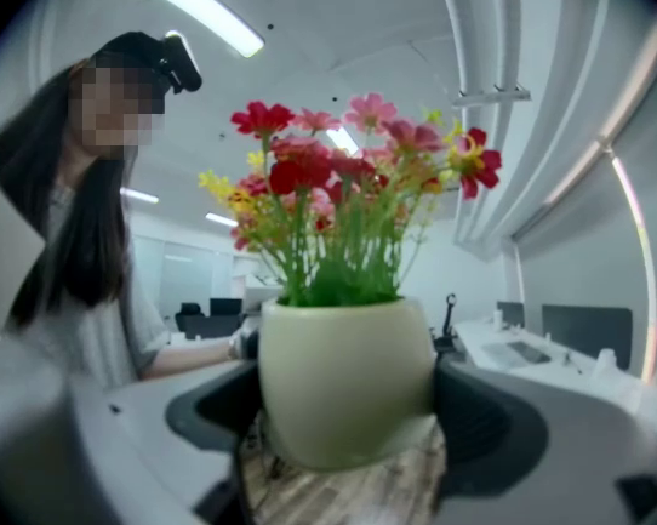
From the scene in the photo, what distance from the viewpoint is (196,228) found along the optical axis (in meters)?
3.60

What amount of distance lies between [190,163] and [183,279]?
7.037 feet

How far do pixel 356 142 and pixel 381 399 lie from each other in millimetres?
2428

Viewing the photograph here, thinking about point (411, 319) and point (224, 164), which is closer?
point (411, 319)

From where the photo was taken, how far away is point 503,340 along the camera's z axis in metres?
0.95

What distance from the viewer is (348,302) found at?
0.236 ft

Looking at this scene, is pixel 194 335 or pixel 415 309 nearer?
pixel 415 309

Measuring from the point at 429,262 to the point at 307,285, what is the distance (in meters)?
3.44

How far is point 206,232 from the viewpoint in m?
3.75

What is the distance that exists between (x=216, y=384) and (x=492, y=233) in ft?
9.77

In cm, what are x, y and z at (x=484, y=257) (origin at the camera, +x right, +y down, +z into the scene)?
(245.2, -12.1, 234.8)

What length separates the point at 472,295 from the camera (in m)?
2.36

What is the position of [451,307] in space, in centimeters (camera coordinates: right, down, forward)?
(159.4, 56.2, 203.7)

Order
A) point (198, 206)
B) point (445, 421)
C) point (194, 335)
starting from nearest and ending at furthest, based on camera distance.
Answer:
point (445, 421), point (194, 335), point (198, 206)

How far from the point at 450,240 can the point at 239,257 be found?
4.54 m

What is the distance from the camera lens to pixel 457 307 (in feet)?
8.08

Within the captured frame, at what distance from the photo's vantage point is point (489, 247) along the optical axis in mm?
2155

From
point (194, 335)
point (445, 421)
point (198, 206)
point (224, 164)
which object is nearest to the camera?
point (445, 421)

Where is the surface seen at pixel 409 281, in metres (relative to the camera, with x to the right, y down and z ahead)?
(1.479, 0.343, 3.158)

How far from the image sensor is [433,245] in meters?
3.04

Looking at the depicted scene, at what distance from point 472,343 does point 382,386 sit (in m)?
1.57

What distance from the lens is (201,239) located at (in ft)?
11.86

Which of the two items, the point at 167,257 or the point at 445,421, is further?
the point at 167,257
